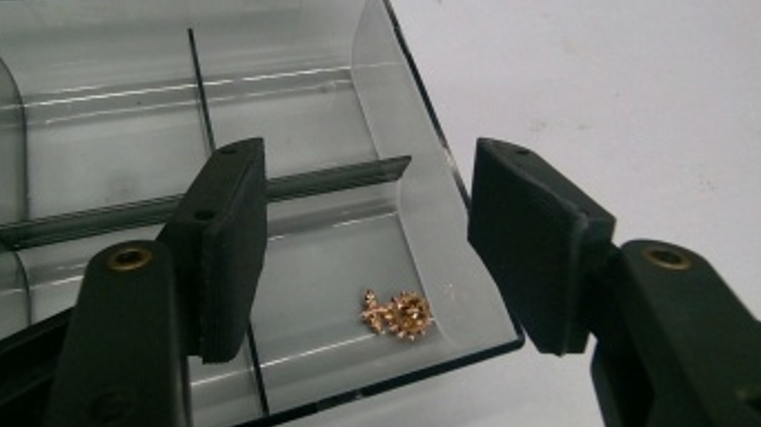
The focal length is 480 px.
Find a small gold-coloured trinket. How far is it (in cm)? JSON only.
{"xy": [399, 314], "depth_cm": 15.3}
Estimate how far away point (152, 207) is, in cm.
13.9
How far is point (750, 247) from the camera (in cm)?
19.4
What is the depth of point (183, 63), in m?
0.177
